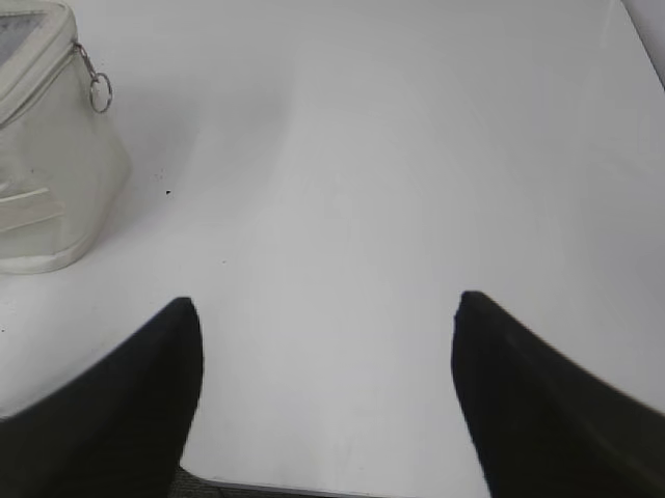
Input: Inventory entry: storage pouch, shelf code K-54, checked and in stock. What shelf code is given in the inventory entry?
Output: The shelf code is K-54.
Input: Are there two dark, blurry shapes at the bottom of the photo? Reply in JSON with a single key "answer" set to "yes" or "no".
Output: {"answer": "yes"}
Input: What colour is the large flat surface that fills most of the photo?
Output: The large flat surface is white.
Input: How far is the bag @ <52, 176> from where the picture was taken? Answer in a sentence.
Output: Its depth is about 31.1 centimeters.
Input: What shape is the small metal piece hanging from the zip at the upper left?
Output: A round ring
